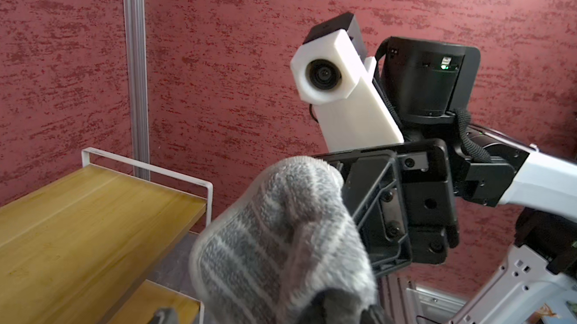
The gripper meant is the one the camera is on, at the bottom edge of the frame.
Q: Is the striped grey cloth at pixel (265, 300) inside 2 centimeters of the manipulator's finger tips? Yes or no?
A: no
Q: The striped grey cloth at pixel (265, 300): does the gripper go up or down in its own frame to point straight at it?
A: down
